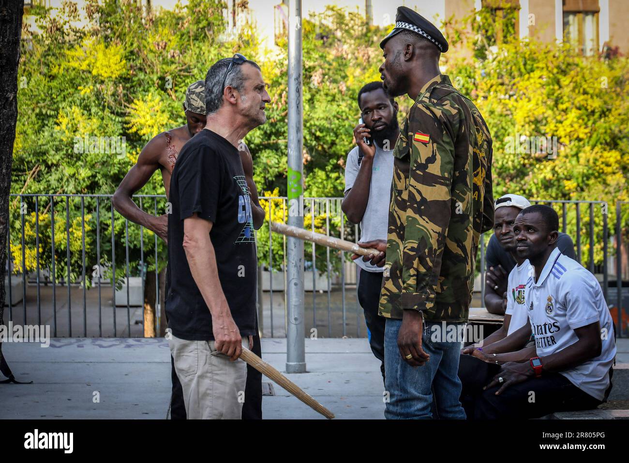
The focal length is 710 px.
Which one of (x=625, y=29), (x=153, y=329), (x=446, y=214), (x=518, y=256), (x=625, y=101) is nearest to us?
(x=446, y=214)

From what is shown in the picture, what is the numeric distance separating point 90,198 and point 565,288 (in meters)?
7.15

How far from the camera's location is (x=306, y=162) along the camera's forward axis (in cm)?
1102

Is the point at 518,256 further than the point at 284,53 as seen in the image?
No

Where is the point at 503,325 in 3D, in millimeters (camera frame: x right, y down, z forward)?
(1240, 615, 4648)

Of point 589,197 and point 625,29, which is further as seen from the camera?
point 625,29

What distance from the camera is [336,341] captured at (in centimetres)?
765

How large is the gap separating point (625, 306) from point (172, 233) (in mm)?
9145

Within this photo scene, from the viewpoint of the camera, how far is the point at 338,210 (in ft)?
30.8

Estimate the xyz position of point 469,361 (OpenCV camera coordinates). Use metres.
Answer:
(0.84, 0.71, 3.87)

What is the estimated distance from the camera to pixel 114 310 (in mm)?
7988

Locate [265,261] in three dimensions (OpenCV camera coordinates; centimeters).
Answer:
(-72, 45, 1040)

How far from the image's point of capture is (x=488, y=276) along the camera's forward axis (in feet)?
17.3

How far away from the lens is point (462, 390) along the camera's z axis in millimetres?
3820

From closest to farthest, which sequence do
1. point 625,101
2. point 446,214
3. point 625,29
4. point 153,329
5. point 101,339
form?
point 446,214, point 101,339, point 153,329, point 625,101, point 625,29

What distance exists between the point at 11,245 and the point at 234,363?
275 inches

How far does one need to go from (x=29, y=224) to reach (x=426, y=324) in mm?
7336

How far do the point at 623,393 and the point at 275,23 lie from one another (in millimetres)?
8329

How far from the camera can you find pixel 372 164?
3.81 metres

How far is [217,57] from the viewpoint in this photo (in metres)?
10.8

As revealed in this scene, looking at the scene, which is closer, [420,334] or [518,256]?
[420,334]

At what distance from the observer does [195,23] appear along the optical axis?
11.2 m

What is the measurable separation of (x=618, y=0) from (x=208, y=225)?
58.5 ft
